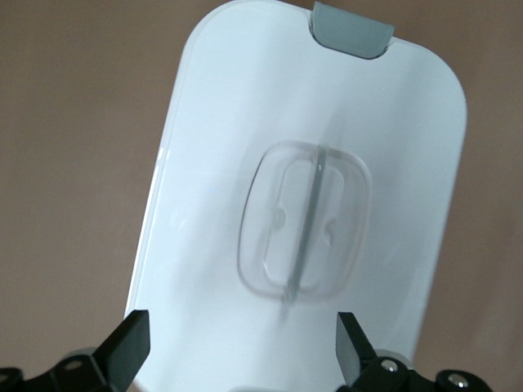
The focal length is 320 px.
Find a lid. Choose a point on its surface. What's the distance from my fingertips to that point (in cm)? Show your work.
Where the fingertips would meet: at (244, 319), depth ≈ 16.4 cm
Lid: at (302, 185), depth ≈ 26.1 cm
Forward = object depth - fingertip depth = 26.1 - 16.4 = 9.7 cm
Right of the fingertips ≈ 4.2 cm
Down from the fingertips ≈ -7.4 cm
Distance = √(forward² + right² + down²) = √(9.7² + 4.2² + (-7.4)²) = 12.9 cm
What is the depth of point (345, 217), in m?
0.267
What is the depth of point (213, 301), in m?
0.246
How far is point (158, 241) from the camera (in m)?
0.237
